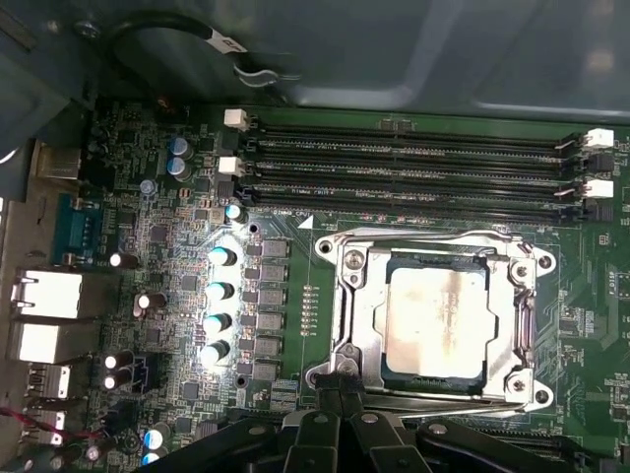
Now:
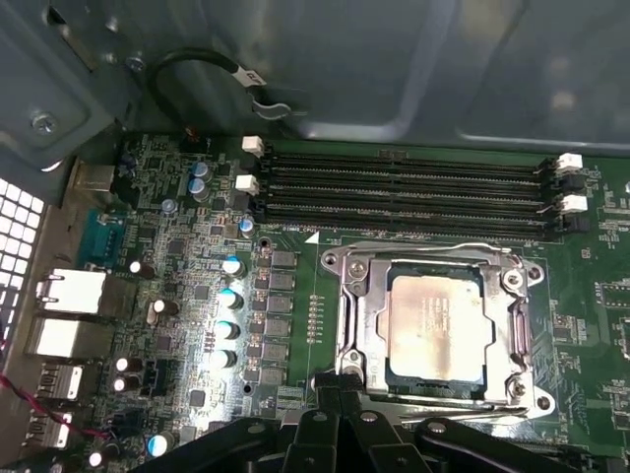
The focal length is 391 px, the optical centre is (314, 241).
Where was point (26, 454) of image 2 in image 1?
[24, 450]
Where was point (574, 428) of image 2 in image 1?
[570, 419]
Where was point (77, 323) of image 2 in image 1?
[57, 328]
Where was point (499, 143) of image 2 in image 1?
[519, 112]
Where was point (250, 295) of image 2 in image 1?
[240, 285]
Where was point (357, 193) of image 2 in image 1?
[356, 172]
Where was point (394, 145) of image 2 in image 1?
[398, 113]
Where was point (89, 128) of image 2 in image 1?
[40, 115]
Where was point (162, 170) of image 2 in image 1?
[138, 145]
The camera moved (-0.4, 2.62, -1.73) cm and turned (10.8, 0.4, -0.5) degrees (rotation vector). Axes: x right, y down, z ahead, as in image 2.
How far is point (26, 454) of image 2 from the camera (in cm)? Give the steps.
Same point in image 1: (24, 450)
Lens distortion: small
Without the rotation = (24, 450) rotated by (-10.8, -0.4, 0.5) degrees = (-22, 555)
Disparity in y = 555 - 454 = 101 px
Pixels from centre = 555 - 241 = 314 px
Depth = (focal length * move down - pixels from centre * move ahead) / disparity = (391 * 2.62 - 314 * (-1.73)) / 101 = (1024.42 - (-543.22)) / 101 = 1567.64 / 101 = 15.5 cm
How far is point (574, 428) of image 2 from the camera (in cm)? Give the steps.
Same point in image 1: (570, 419)
Lens distortion: small
Without the rotation = (570, 419) rotated by (-10.8, -0.4, 0.5) degrees = (593, 519)
Disparity in y = 519 - 428 = 91 px
Pixels from centre = 519 - 241 = 278 px
Depth = (focal length * move down - pixels from centre * move ahead) / disparity = (391 * 2.62 - 278 * (-1.73)) / 91 = (1024.42 - (-480.94)) / 91 = 1505.36 / 91 = 16.5 cm
